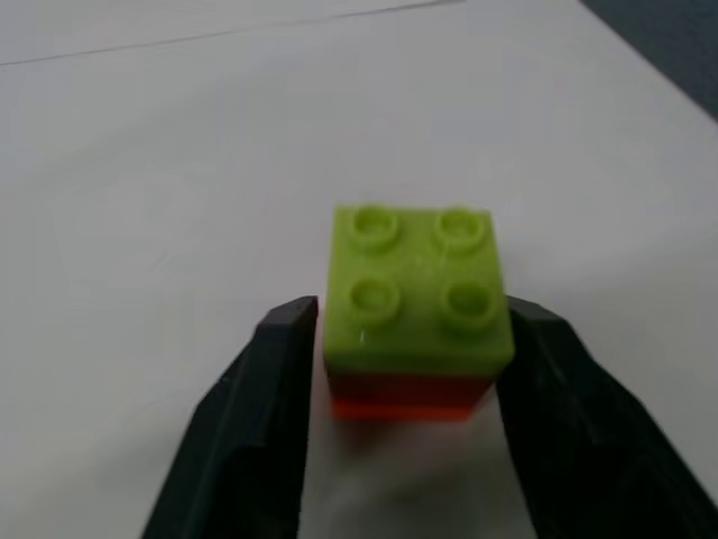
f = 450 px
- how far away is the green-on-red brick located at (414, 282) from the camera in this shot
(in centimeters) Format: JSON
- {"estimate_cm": 7.9}
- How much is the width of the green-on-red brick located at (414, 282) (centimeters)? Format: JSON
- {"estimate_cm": 3.2}
